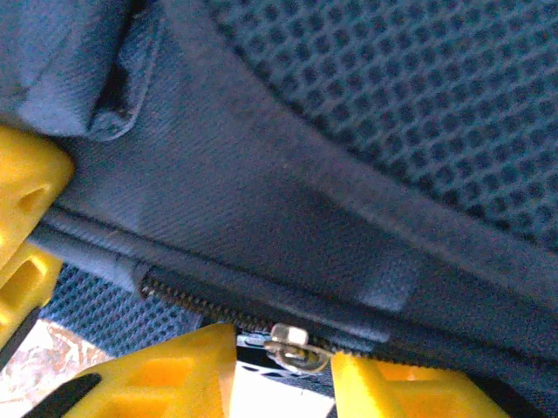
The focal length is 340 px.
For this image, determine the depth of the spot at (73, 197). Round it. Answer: Approximately 0.08 metres
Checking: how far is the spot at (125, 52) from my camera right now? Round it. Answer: Approximately 0.07 metres
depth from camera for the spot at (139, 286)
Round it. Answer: Approximately 0.07 metres
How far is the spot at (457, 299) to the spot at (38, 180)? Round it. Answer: Approximately 0.08 metres
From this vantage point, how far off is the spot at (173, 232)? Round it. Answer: Approximately 0.07 metres
